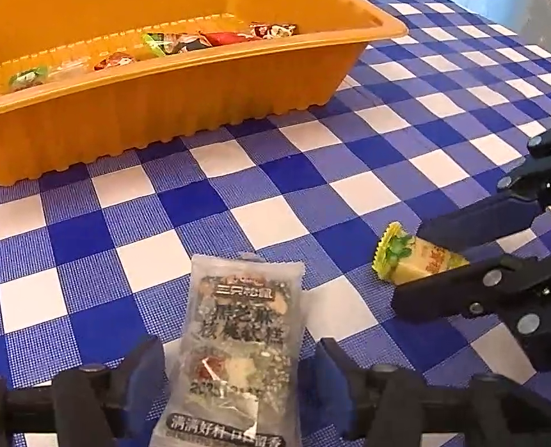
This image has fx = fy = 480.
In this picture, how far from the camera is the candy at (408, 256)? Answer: 19.5 cm
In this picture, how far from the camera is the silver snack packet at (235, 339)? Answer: 14.9 cm
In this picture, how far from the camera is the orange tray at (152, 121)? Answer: 24.1 cm
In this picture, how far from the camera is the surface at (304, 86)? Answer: 27.8 cm
